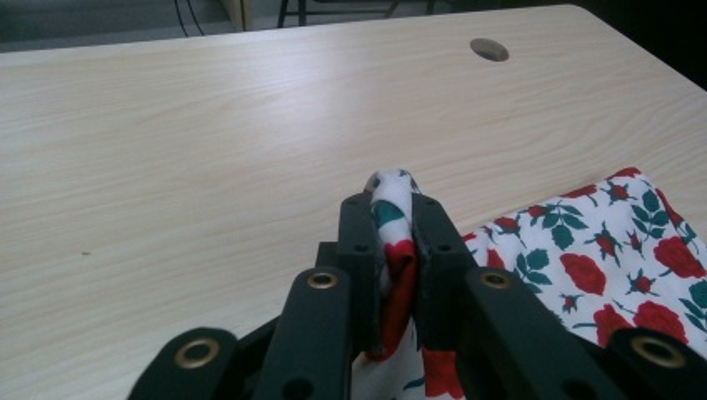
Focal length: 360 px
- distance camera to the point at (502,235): 10.2 inches
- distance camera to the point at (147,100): 12.0 inches
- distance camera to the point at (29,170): 9.8 inches
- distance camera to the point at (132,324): 7.9 inches
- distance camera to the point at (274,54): 14.5 inches
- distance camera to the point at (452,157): 12.5 inches
